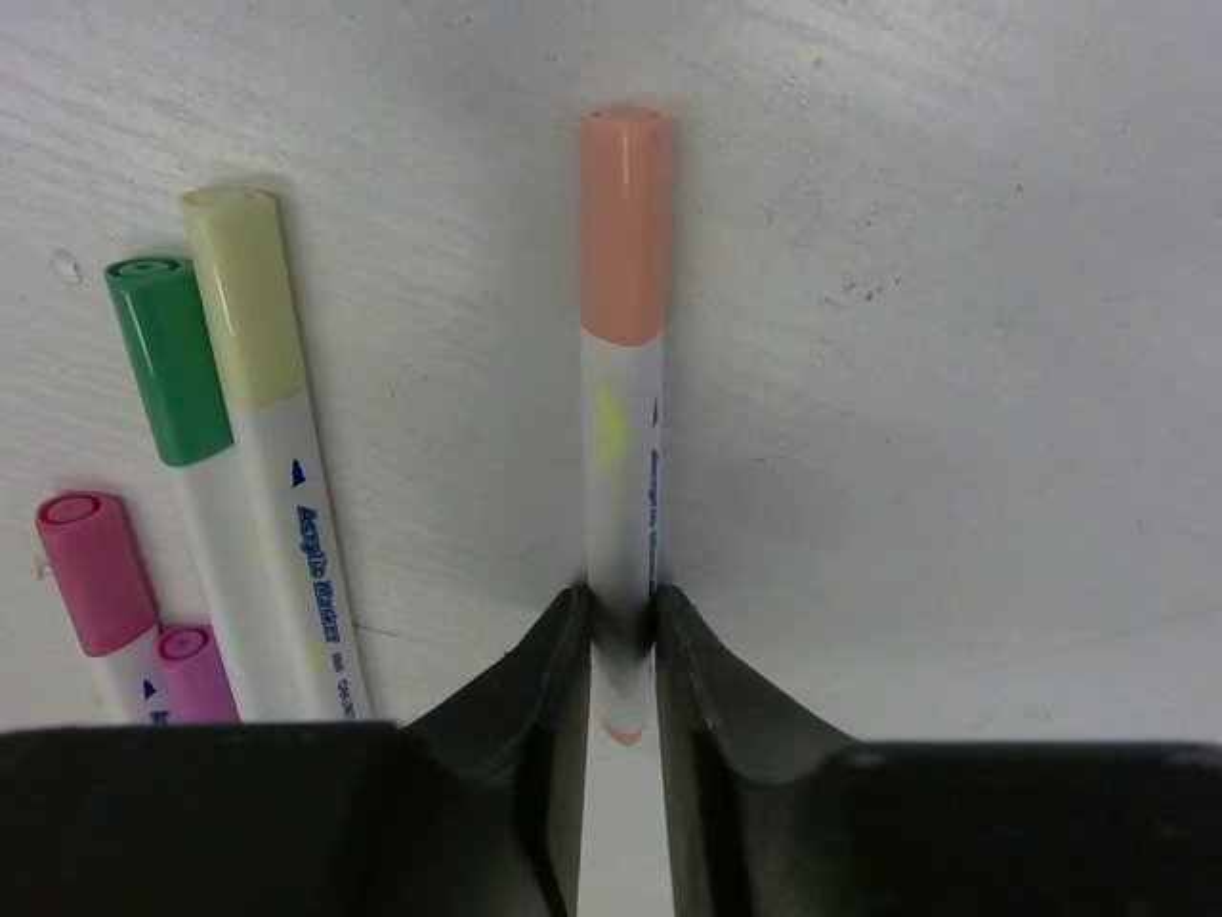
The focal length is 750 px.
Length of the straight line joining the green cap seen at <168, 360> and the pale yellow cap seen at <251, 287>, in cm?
Roughly 1.8 centimeters.
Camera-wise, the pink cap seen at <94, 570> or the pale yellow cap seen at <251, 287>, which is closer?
The nearer one is the pale yellow cap.
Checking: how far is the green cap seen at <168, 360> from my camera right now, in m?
It's roughly 0.113 meters from the lens.
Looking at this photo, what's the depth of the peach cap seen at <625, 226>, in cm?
Depth: 10.3 centimeters.
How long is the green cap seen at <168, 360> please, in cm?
That's around 3.2 centimeters.
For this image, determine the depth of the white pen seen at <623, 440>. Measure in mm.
119 millimeters, roughly.
